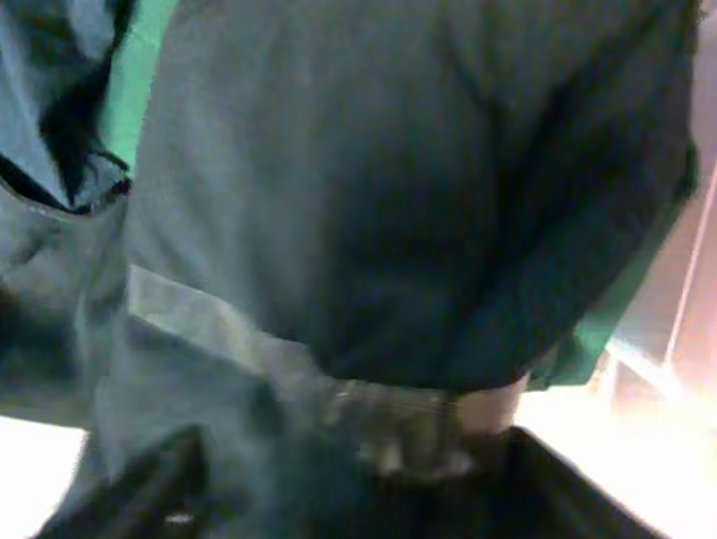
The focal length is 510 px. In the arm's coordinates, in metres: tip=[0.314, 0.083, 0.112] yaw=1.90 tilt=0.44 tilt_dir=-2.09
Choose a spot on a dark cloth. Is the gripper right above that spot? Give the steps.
Dark cloth: at (407, 188)
Where the gripper would land: (354, 466)
Error right in the picture ≈ 0.011 m
Error up in the picture ≈ 0.050 m
Picture right, in the arm's axes = (cos(yaw), sin(yaw)) = (cos(1.90), sin(1.90)) = (-0.323, 0.946)
Picture up, in the arm's axes = (-sin(yaw), cos(yaw)) = (-0.946, -0.323)
Move = error right × picture right + error up × picture up = 0.011 × (-0.323, 0.946) + 0.050 × (-0.946, -0.323) = (-0.051, -0.006) m
Goal = tip + move = (0.314, 0.083) + (-0.051, -0.006) = (0.263, 0.077) m
Length of the move = √((-0.051)² + (-0.006)²) = 0.051 m
Lined up (within 0.02 m)? 0.051 ≥ 0.02, so no
